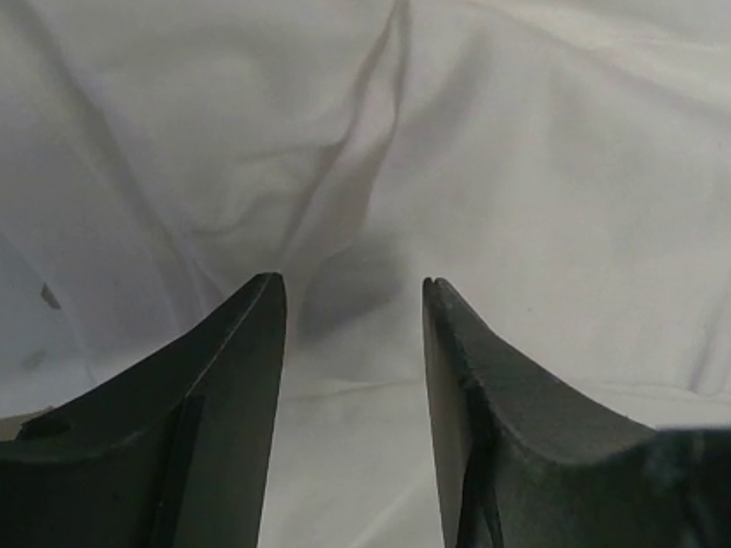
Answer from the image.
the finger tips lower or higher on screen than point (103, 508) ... higher
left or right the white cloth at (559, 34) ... right
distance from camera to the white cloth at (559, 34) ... 167 millimetres
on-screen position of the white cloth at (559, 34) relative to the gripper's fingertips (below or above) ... above
